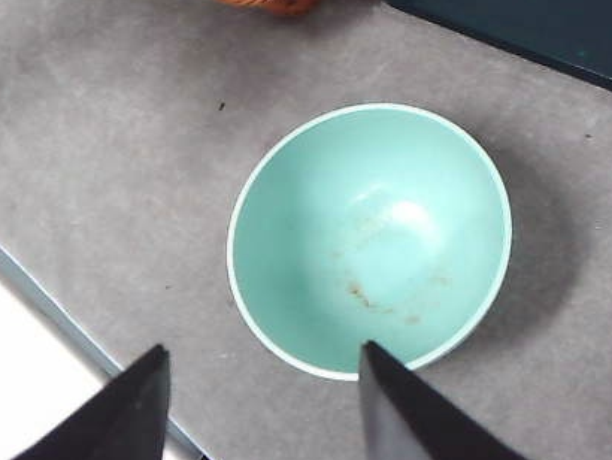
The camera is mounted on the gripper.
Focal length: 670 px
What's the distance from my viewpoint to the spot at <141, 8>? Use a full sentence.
In this image, the depth of the spot at <141, 8> is roughly 45 cm.
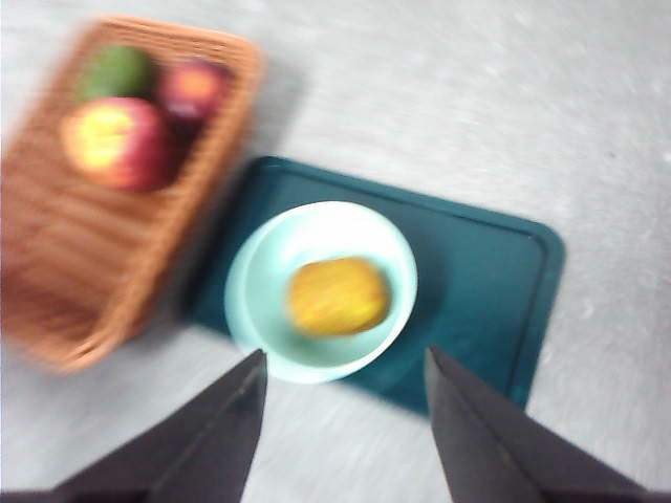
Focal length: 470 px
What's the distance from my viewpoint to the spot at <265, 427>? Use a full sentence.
In this image, the depth of the spot at <265, 427> is roughly 34 cm.
